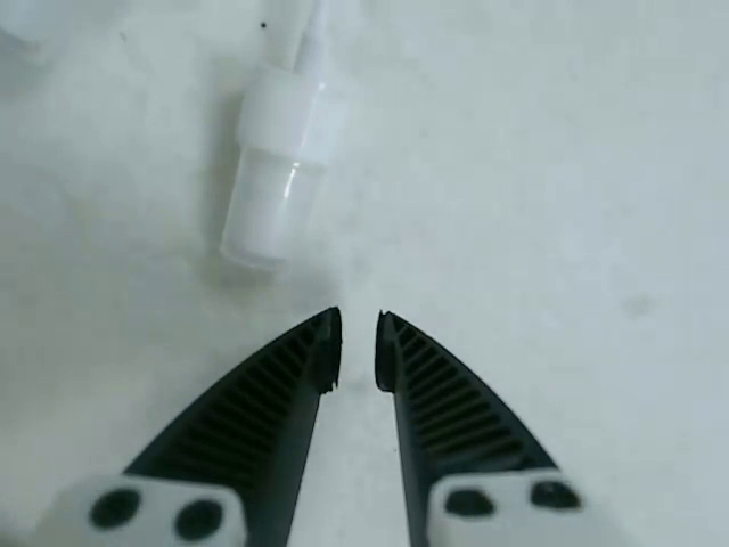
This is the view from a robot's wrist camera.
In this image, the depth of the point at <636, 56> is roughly 6.1 inches.
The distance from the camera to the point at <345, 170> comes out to 5.5 inches.
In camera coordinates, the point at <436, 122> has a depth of 5.6 inches.
